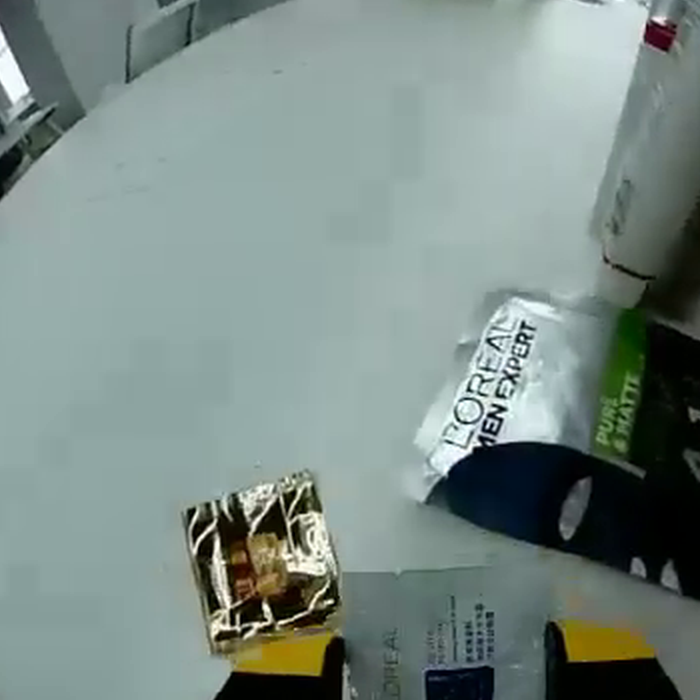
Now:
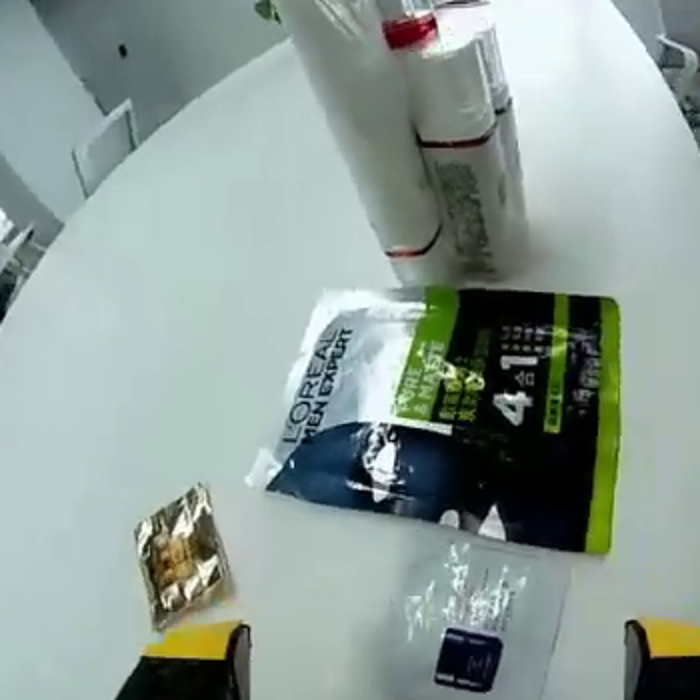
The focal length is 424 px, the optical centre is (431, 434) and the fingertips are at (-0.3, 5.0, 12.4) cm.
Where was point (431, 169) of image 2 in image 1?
out of view
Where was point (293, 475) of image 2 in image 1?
[460, 489]
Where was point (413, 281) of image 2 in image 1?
[604, 295]
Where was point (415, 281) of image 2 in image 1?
[605, 295]
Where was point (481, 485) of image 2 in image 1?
[658, 534]
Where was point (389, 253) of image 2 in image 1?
[614, 264]
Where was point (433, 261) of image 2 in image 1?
[638, 285]
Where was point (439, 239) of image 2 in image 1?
[664, 271]
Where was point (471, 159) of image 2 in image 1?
out of view
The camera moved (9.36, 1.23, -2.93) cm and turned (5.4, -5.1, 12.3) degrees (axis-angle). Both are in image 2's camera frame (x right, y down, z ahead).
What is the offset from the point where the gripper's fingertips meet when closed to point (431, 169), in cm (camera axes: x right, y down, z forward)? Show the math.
In image 1: out of view, so can't triangulate
Depth ≈ 14.9 cm
Right of the camera ≈ 0.0 cm
Down from the camera ≈ -10.9 cm
Offset = (right, down, depth) − fingertips = (0.0, -10.9, 14.9) − (-0.3, 5.0, 12.4) = (0.3, -15.9, 2.5) cm
Is that point where the fingertips would close? no
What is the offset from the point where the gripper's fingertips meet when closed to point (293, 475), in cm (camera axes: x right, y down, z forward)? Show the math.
In image 1: (460, 489)
Lens distortion: small
Corrected for the turn = (460, 489) rotated by (-5.4, 5.1, -12.3) degrees = (515, 519)
Disparity in x = 515 − 293 = 222 px
Pixels from centre = 515 − 431 = 84 px
Depth = (focal length × move right − pixels from centre × move ahead) ÷ disparity = (424 × 9.36 − 84 × (-2.93)) ÷ 222 = (3968.64 − (-246.12)) ÷ 222 = 4214.76 ÷ 222 = 19.0 cm
Right of the camera ≈ -6.5 cm
Down from the camera ≈ 1.9 cm
Offset = (right, down, depth) − fingertips = (-6.5, 1.9, 19.0) − (-0.3, 5.0, 12.4) = (-6.2, -3.1, 6.6) cm
Is that point where the fingertips would close? no
